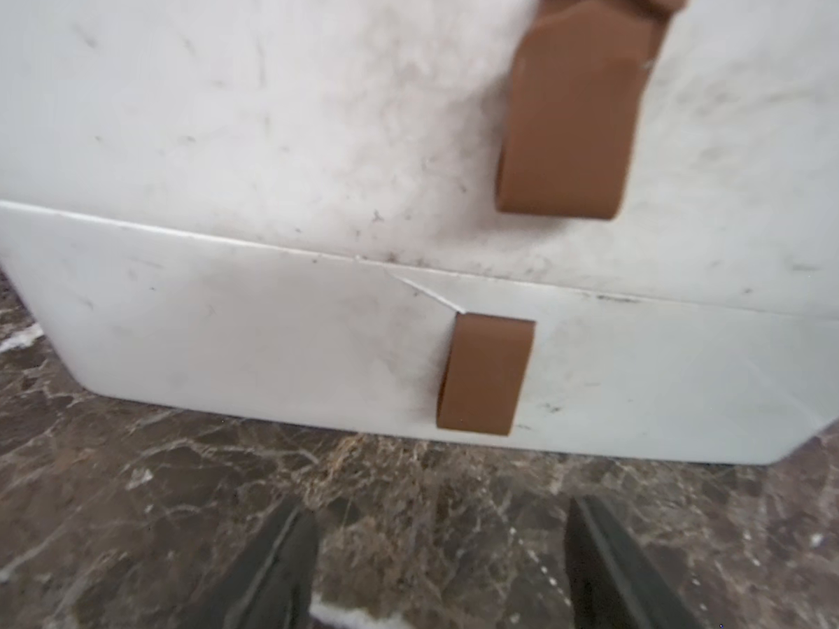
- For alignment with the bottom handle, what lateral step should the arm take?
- 0.5 inches right
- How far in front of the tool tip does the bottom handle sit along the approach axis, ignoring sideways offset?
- 1.3 inches
